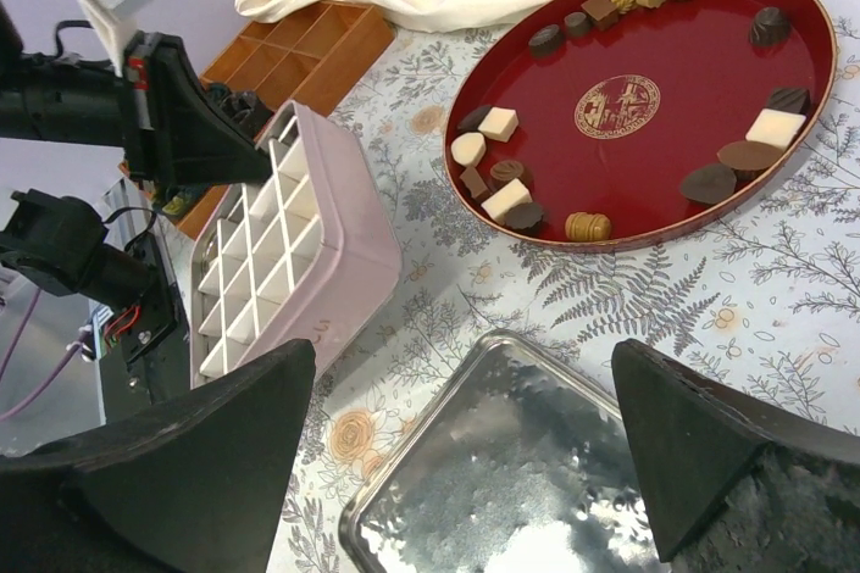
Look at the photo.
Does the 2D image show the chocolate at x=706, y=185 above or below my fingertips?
Above
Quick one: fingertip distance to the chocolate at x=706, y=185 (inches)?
Approximately 10.5 inches
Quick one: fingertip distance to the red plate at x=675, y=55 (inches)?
Approximately 15.6 inches
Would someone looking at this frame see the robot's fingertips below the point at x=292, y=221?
Yes
